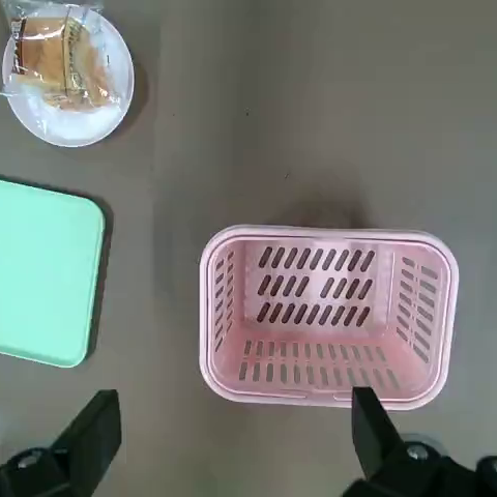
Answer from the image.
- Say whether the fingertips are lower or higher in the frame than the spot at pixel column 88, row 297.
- The fingertips are lower in the frame.
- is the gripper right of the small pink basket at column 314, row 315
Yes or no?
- no
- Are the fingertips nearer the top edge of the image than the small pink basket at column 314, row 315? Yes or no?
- No.
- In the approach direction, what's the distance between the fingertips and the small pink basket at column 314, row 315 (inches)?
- Looking down the gripper's axis, the fingertips are behind the small pink basket at column 314, row 315 by 16.9 in.
